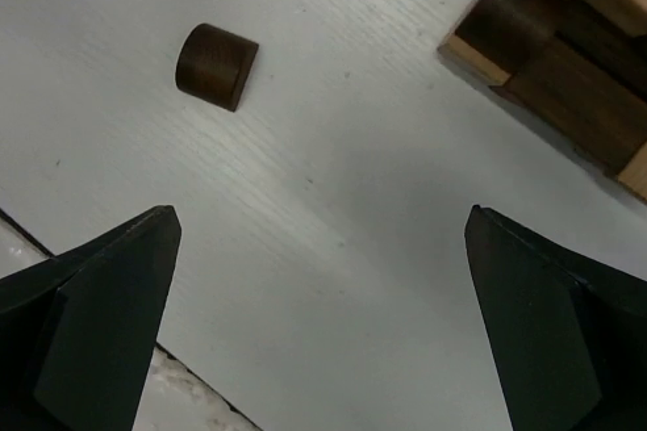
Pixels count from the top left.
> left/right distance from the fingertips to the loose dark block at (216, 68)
About 2 inches to the left, I think.
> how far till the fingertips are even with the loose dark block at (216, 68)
4 inches forward.
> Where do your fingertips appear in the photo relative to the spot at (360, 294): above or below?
In the photo, the fingertips are above the spot at (360, 294).
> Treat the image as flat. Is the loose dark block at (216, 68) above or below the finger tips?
The loose dark block at (216, 68) appears above the finger tips in the image.
